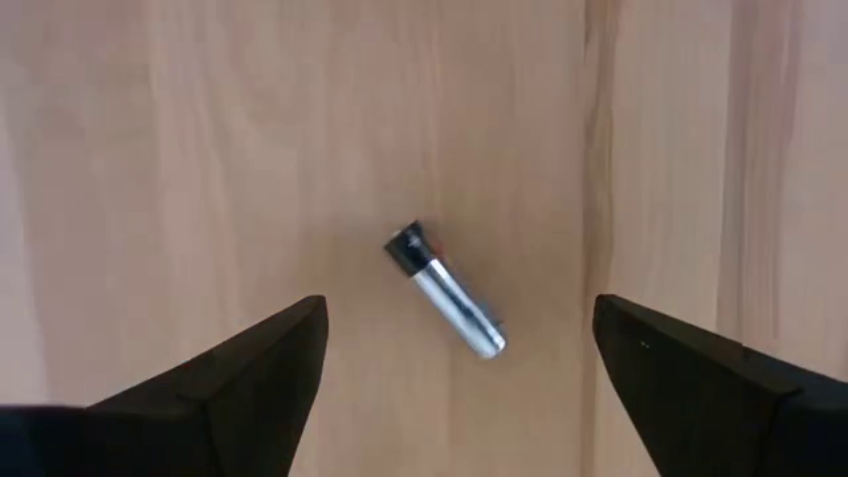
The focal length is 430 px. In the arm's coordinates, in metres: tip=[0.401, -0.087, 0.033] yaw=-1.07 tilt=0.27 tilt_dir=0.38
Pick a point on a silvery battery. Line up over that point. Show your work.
Silvery battery: pixel (445, 290)
Spot straight below the gripper: (457, 296)
Error right in the picture: about -0.004 m
Error up in the picture: about 0.002 m
Picture right, in the arm's axes = (cos(yaw), sin(yaw)) = (cos(-1.07), sin(-1.07)) = (0.480, -0.877)
Picture up, in the arm's axes = (-sin(yaw), cos(yaw)) = (0.877, 0.480)
Move = error right * picture right + error up * picture up = -0.004 * (0.480, -0.877) + 0.002 * (0.877, 0.480) = (0.000, 0.004) m
Target = tip + move = (0.401, -0.087) + (0.000, 0.004) = (0.401, -0.083) m
Length of the move = sqrt(0.000^2 + 0.004^2) = 0.004 m
Lined up before moving (within 0.02 m)? 0.004 < 0.02, so yes
